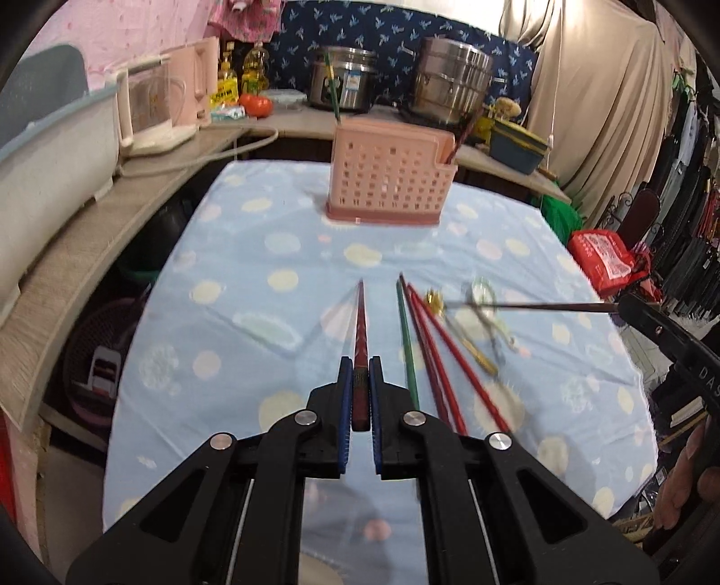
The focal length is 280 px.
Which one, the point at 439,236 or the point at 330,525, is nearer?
the point at 330,525

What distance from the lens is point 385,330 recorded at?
0.279 meters

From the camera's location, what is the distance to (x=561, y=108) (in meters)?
0.783

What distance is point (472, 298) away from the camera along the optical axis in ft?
1.059

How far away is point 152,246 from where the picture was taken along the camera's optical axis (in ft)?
1.597

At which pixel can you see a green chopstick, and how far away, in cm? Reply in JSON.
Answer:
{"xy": [407, 342], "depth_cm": 27.0}

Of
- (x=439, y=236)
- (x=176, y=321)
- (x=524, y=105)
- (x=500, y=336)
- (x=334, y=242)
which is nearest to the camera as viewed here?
(x=176, y=321)

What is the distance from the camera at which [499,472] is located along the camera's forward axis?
1.90 inches

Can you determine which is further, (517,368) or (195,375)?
(517,368)

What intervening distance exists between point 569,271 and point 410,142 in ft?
1.280

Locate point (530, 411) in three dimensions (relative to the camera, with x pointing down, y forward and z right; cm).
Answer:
(12.4, 22.9, 17.6)

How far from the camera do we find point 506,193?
2.806 feet

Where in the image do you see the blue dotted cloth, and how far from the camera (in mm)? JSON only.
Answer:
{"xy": [279, 279], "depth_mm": 303}

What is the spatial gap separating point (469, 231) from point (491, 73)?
29.09 inches

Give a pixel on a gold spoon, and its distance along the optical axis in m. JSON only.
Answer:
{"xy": [468, 344], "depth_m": 0.280}

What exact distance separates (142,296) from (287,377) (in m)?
0.476

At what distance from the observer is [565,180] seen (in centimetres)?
107.2

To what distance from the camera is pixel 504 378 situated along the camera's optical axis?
25.4 centimetres

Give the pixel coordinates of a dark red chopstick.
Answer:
[360, 333]

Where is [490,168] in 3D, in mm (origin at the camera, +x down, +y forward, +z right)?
(-368, 706, 388)

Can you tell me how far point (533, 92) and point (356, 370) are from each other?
1.388m

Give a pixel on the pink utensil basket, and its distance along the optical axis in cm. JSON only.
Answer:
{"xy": [389, 182], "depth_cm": 36.6}
